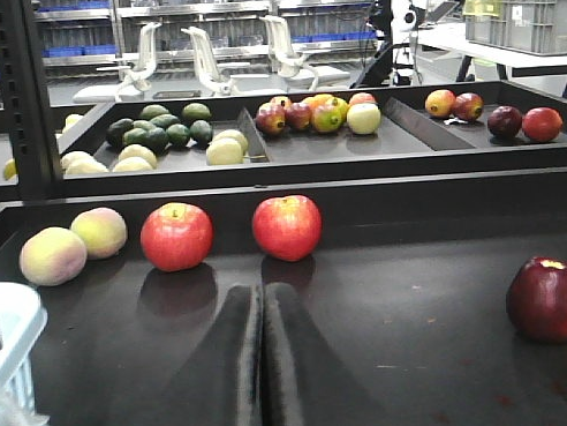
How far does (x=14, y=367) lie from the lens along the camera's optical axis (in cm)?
36.3

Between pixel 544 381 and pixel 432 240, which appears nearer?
pixel 544 381

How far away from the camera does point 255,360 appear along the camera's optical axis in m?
0.094

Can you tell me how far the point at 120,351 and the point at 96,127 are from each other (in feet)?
2.944

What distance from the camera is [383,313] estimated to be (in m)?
0.673

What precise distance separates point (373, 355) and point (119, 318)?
0.303 meters

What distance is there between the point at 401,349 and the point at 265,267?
24.9 cm

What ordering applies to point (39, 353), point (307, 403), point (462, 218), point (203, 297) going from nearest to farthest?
point (307, 403) → point (39, 353) → point (203, 297) → point (462, 218)

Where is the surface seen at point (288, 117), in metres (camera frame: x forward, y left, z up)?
(1.486, -0.013, 0.251)

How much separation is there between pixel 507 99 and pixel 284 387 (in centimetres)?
169.7

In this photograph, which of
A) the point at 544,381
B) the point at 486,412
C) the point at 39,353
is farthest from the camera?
the point at 39,353

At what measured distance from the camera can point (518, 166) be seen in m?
1.027

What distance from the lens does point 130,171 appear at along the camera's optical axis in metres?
0.985

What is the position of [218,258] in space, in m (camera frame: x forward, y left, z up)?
(0.830, 0.095, -0.065)

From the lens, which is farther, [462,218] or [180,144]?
[180,144]

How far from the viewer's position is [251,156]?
49.33 inches

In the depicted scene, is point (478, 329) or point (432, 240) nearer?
point (478, 329)

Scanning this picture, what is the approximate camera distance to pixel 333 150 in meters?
1.314

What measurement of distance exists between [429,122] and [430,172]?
0.370 m

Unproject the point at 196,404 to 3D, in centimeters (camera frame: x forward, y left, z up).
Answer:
(7.5, 1.1, -2.5)

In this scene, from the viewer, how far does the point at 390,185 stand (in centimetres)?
90.0

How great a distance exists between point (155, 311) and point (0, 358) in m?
0.347

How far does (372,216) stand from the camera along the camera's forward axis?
0.917 m
